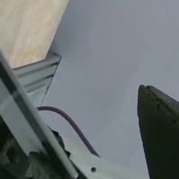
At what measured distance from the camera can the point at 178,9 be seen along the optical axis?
71.9 centimetres

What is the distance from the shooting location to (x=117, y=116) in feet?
2.65

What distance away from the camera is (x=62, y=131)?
2.782 feet

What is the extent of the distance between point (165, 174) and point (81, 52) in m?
0.69

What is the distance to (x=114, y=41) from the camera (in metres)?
0.77

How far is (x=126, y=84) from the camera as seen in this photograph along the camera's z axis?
78.3 cm

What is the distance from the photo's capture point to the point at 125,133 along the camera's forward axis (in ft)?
2.65

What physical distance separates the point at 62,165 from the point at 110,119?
639 millimetres

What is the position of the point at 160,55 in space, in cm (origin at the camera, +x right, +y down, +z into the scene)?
(13.3, -6.7, 74.9)

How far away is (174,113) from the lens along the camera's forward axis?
115mm

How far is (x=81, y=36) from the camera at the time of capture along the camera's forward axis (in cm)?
79.3

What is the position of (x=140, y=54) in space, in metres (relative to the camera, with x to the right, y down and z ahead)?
(0.098, -0.070, 0.760)
